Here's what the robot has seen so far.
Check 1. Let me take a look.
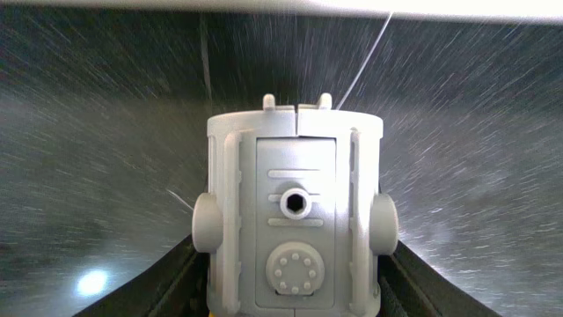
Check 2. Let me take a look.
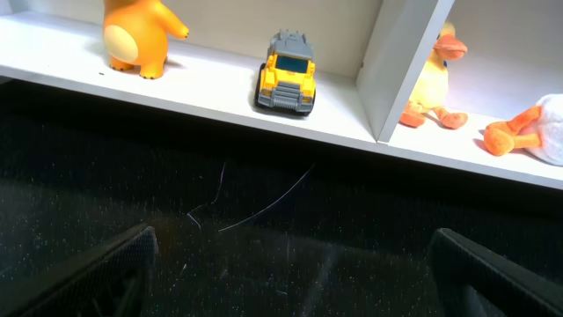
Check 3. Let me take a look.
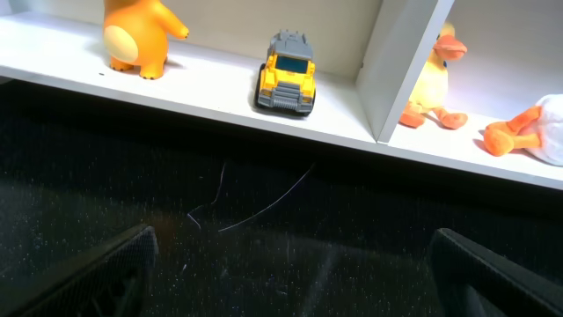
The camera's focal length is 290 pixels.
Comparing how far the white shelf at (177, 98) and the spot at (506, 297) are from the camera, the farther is the white shelf at (177, 98).
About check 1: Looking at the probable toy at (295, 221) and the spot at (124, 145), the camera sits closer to the probable toy at (295, 221).
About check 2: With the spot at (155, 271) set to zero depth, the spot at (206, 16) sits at 7.1 inches.
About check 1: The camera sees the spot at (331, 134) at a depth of 2.8 inches.
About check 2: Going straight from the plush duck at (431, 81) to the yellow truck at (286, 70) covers 7.4 inches.
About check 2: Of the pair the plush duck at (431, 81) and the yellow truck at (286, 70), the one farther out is the plush duck.
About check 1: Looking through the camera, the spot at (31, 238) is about 6.4 inches away.
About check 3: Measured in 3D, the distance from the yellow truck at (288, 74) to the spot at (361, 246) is 7.8 inches.
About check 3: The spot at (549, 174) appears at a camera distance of 12.2 inches.
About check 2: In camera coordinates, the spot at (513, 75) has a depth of 15.7 inches.
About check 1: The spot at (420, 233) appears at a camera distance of 6.3 inches.
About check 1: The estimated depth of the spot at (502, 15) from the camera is 6.4 inches.
